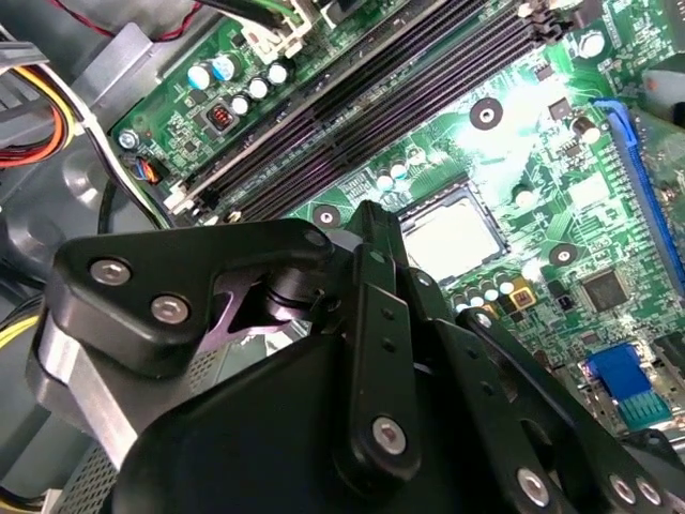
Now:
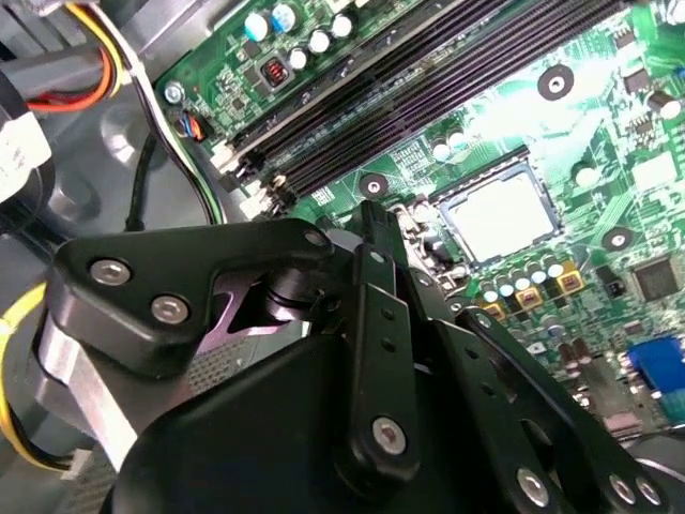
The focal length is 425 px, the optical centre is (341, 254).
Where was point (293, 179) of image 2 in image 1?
[248, 214]
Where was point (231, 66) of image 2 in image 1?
[181, 112]
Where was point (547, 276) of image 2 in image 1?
[499, 294]
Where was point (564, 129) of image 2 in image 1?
[499, 155]
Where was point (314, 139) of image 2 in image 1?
[265, 176]
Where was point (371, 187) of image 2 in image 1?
[324, 218]
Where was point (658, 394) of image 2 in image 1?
[616, 401]
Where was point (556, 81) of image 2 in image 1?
[486, 113]
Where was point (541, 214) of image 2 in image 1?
[486, 235]
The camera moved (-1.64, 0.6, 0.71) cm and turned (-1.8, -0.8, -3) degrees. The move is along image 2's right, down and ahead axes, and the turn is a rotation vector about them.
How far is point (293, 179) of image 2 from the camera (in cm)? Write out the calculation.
Match in image 1: (248, 214)
Lens distortion: small
Without the rotation = (248, 214) rotated by (1.8, 0.8, 3) degrees = (256, 196)
Parallax in x = 256 - 293 = -37 px
Pixels from centre = 256 - 341 = -85 px
Depth = (focal length * move right - pixels from centre * move ahead) / parallax = (425 * (-1.64) - (-85) * 0.71) / (-37) = (-697 - (-60.35)) / (-37) = -636.65 / (-37) = 17.2 cm
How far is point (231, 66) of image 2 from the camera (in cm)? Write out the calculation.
Match in image 1: (181, 112)
Lens distortion: small
Without the rotation = (181, 112) rotated by (1.8, 0.8, 3) degrees = (194, 90)
Parallax in x = 194 - 231 = -37 px
Pixels from centre = 194 - 341 = -147 px
Depth = (focal length * move right - pixels from centre * move ahead) / parallax = (425 * (-1.64) - (-147) * 0.71) / (-37) = (-697 - (-104.37)) / (-37) = -592.63 / (-37) = 16.0 cm
